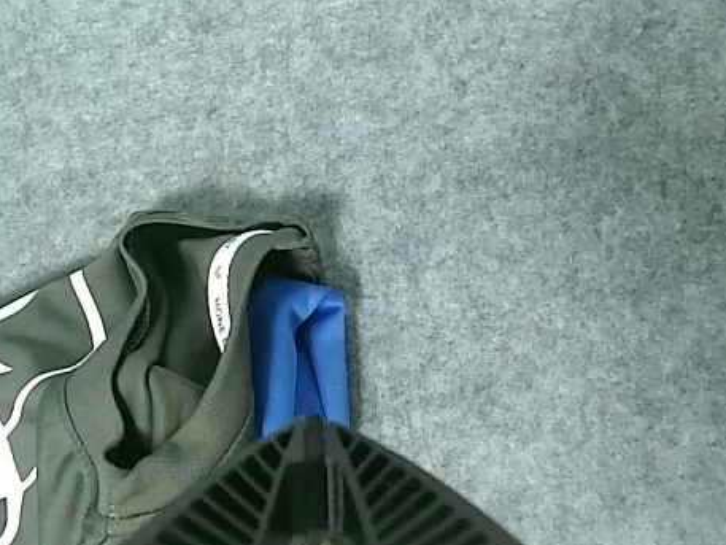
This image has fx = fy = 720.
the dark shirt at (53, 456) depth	23.3 cm
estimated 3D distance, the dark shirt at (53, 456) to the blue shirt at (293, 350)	8.6 cm
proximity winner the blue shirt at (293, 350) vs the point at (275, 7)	the blue shirt at (293, 350)
